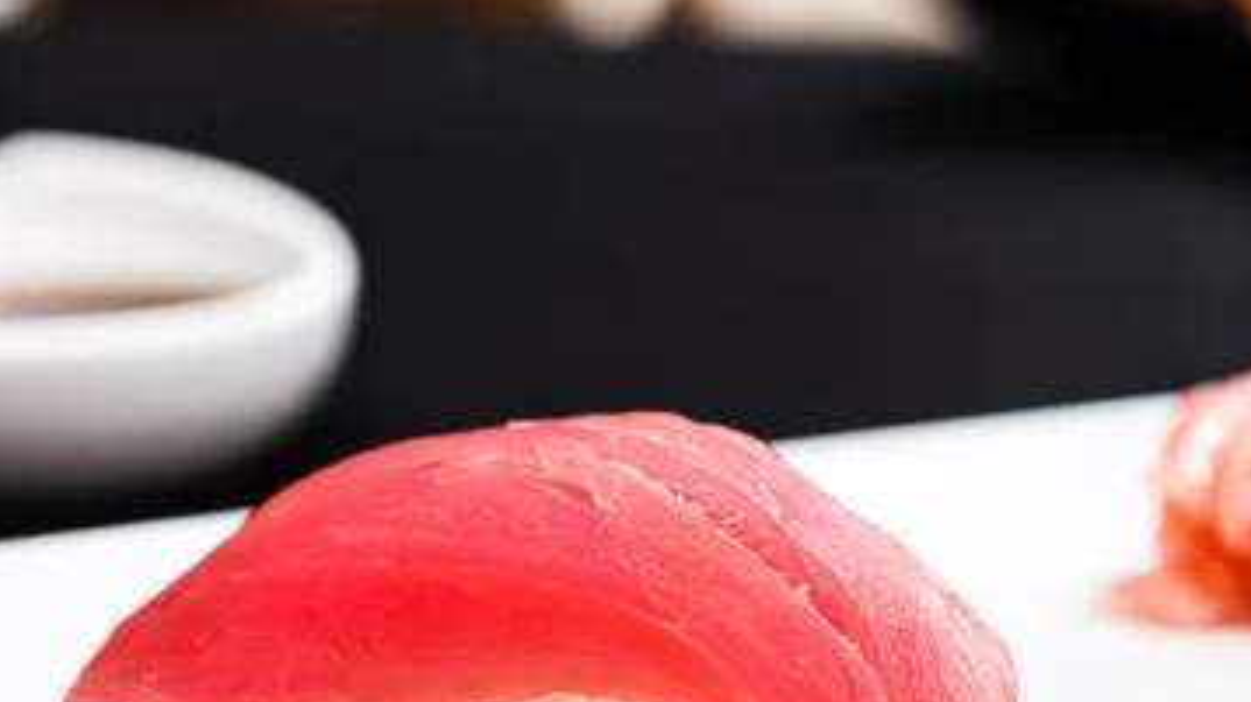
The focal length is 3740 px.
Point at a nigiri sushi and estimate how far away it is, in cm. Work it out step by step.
Location: (588, 651)
Endpoints: (134, 616), (1015, 693)
Size in the image = sqrt((1015 - 134)^2 + (693 - 616)^2) = 884 px
Actual size ≈ 6.6 cm
Depth = focal length * actual size / size in the image = 3740 * 6.6 / 884 = 27.9 cm
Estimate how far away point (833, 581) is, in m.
0.276
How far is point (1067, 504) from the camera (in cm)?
35.3
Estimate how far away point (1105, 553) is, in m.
0.346
